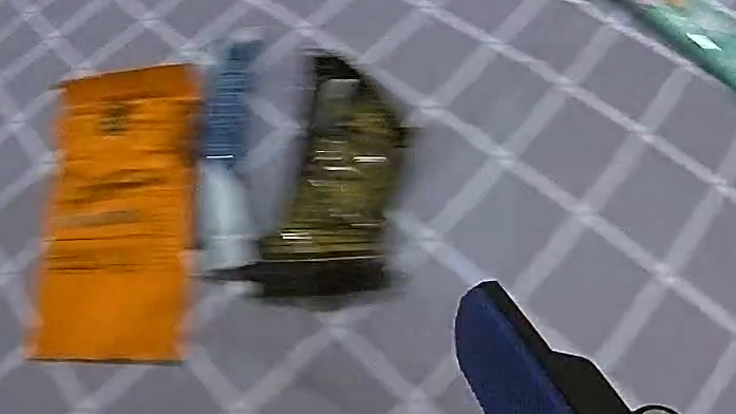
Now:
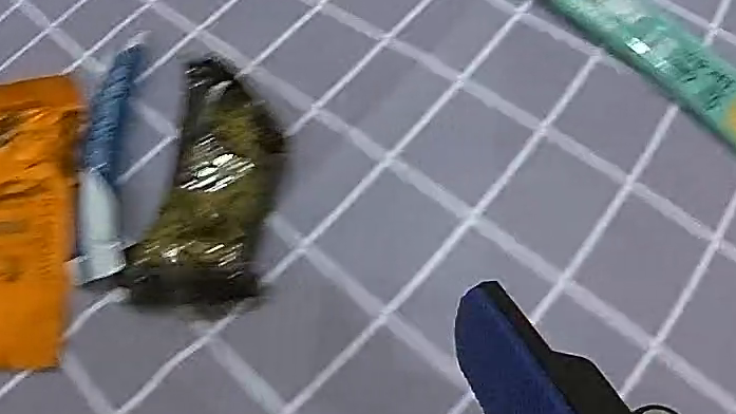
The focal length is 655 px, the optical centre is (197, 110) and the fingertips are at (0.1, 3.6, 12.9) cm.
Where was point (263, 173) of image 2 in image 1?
[391, 168]
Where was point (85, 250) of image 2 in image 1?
[205, 242]
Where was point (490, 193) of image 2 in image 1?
[600, 192]
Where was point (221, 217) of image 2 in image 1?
[353, 209]
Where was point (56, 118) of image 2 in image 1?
[171, 108]
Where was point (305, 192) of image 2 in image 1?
[431, 188]
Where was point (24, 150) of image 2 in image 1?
[139, 139]
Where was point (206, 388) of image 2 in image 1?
[338, 379]
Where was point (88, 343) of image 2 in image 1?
[214, 335]
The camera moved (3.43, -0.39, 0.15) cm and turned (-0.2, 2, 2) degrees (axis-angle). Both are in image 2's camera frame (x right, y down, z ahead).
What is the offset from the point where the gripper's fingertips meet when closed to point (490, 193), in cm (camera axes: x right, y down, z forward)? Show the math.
In image 1: (600, 192)
Lens distortion: too large to triangulate
Depth by eye ≈ 17.9 cm
Right of the camera ≈ 8.7 cm
Down from the camera ≈ 2.5 cm
From the fingertips = (right, down, depth) − fingertips = (8.7, 2.5, 17.9) − (0.1, 3.6, 12.9) = (8.6, -1.1, 5.0) cm
Between the fingers? no
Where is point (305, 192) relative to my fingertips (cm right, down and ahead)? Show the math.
In image 1: (431, 188)
Lens distortion: too large to triangulate
Depth by eye ≈ 20.1 cm
Right of the camera = (x − centre x) × depth ÷ focal length = (305 − 197) × 20.1 ÷ 655 = 3.3 cm
Down from the camera = (y − centre y) × depth ÷ focal length = (192 − 110) × 20.1 ÷ 655 = 2.5 cm
From the fingertips = (right, down, depth) − fingertips = (3.3, 2.5, 20.1) − (0.1, 3.6, 12.9) = (3.2, -1.1, 7.2) cm
Between the fingers? no
